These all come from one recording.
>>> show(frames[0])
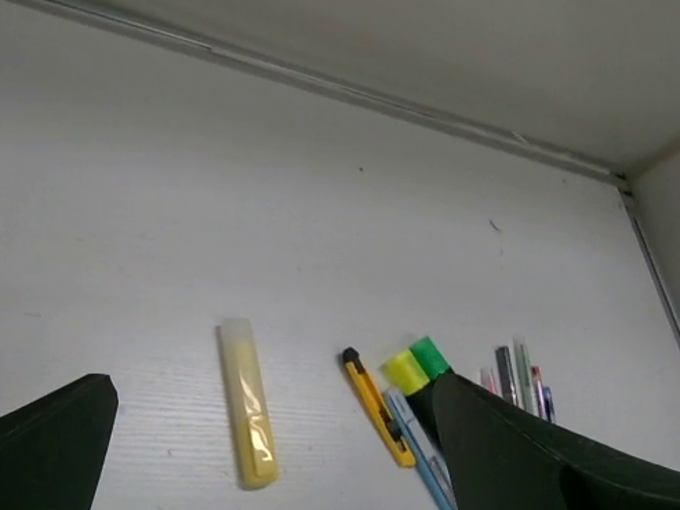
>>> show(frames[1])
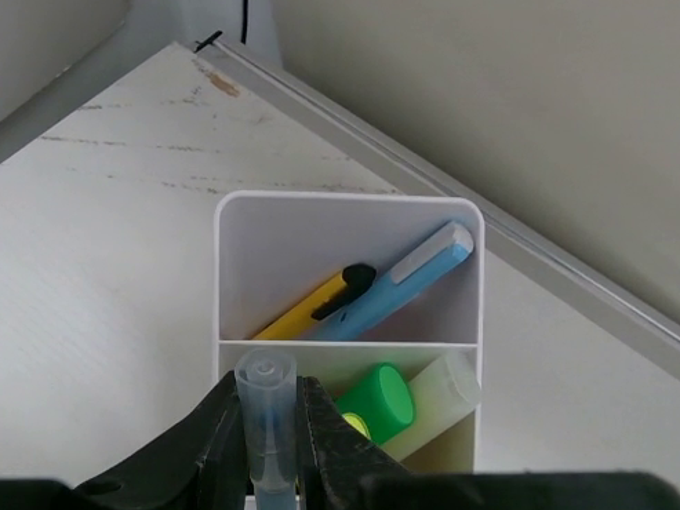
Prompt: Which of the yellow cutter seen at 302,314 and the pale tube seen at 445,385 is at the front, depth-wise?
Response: the pale tube

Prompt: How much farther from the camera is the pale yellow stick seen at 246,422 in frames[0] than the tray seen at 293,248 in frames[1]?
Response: 14.4cm

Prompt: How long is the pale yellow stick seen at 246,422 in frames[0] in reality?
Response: about 12.1cm

